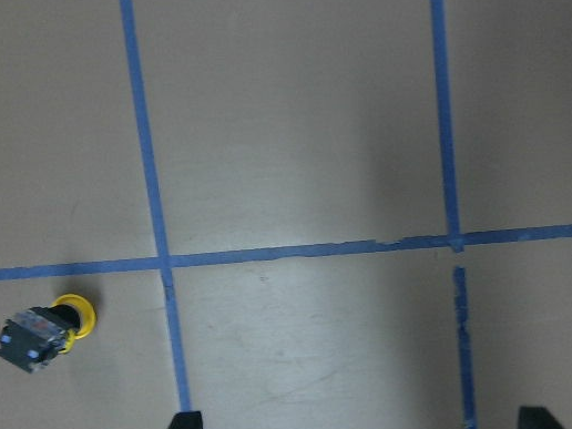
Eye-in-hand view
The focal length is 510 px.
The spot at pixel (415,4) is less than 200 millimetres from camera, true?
No.
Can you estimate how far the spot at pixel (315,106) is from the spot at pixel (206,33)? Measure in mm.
102
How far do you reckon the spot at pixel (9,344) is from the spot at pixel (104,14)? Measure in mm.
260
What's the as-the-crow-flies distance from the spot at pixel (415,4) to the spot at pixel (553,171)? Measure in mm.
166
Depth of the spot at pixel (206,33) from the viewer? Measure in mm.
412
